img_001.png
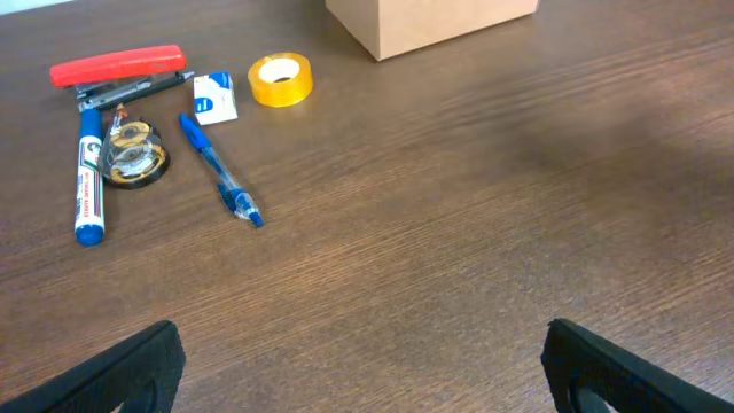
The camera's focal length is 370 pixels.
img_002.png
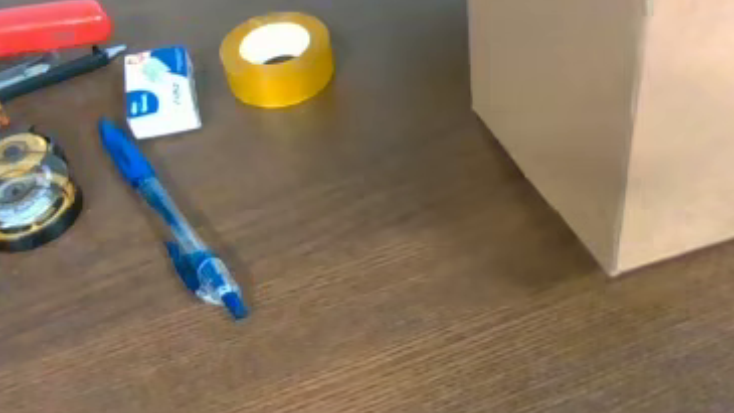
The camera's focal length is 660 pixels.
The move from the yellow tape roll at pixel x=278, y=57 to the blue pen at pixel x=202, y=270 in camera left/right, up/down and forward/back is 1.4 cm to the left, 10.6 cm down and 6.7 cm back.
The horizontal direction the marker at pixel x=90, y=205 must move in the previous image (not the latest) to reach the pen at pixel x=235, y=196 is right.
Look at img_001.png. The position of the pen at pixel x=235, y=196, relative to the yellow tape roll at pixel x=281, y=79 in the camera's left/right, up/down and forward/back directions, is 1.7 cm to the left, 10.2 cm down and 6.3 cm back.
